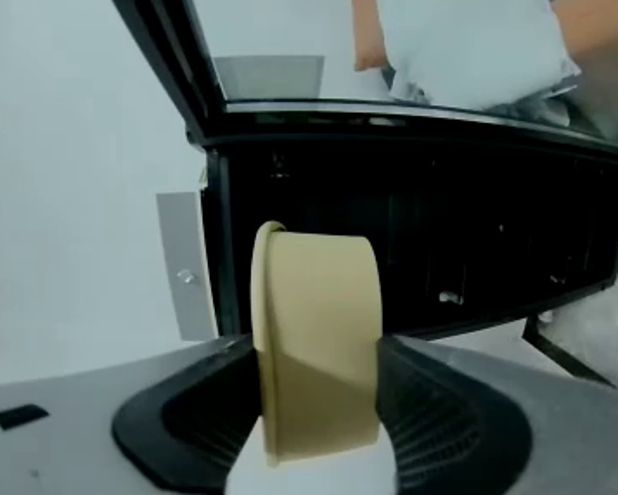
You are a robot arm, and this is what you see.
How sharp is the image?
a bit soft and blurry
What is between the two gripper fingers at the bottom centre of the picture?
a pale yellow cup-like object with a rim
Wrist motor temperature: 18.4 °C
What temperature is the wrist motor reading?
The wrist motor is reading 18.4 °C.
Can you estimate how far pixel (x=307, y=312) is from the container at (x=317, y=338), in millimeters?
10 millimeters
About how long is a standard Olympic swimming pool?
An Olympic swimming pool is 50 metres long.
pixel (x=149, y=227) further from lens than pixel (x=212, y=317)
(Y/N)
Y
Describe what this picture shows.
A gripper with black fingers holds a pale yellow cup-like object in front of a dark, open box-like space with a black frame, with pale surfaces around it.
